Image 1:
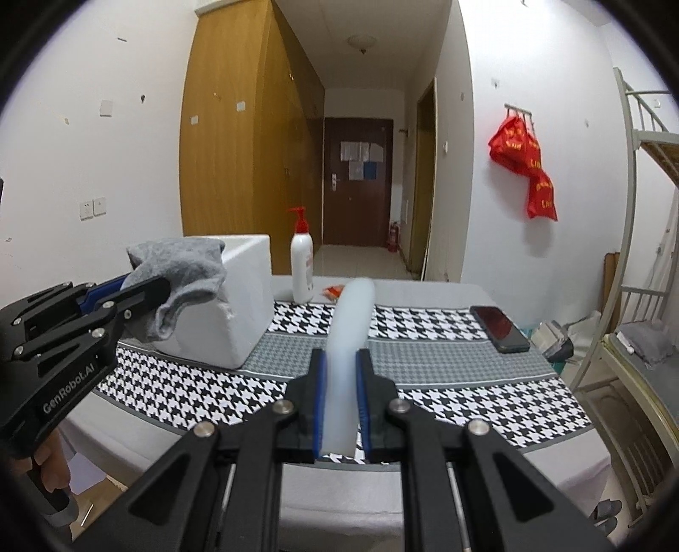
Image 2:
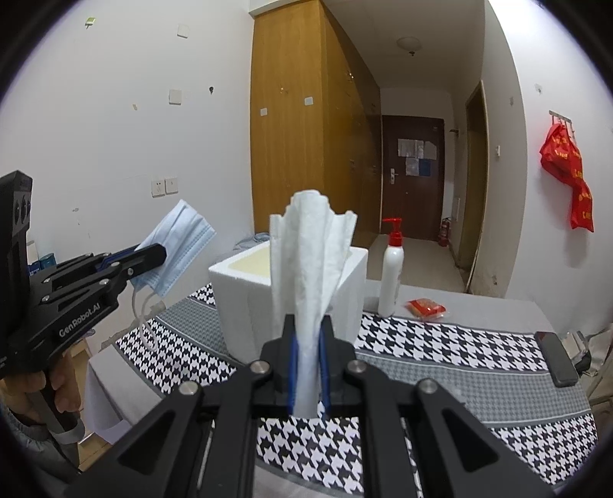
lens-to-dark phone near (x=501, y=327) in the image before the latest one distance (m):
0.43
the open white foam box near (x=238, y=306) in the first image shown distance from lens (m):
0.34
